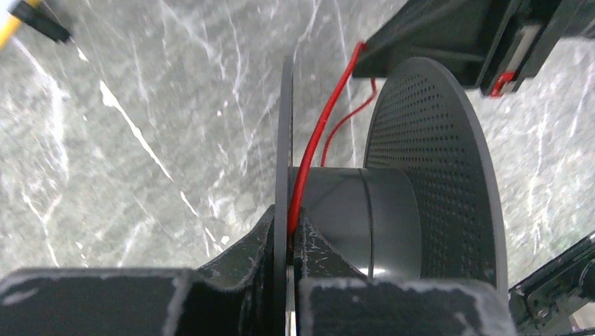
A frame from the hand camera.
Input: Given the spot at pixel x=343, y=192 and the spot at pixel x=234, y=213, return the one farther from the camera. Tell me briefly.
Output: That's the spot at pixel x=234, y=213.
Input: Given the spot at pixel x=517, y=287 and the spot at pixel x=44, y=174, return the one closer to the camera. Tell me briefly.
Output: The spot at pixel x=44, y=174 is closer.
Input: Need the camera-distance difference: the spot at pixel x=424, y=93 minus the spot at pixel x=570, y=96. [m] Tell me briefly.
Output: Approximately -0.22 metres.
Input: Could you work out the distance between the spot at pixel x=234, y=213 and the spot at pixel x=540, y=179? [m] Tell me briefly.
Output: Estimated: 0.36 metres.
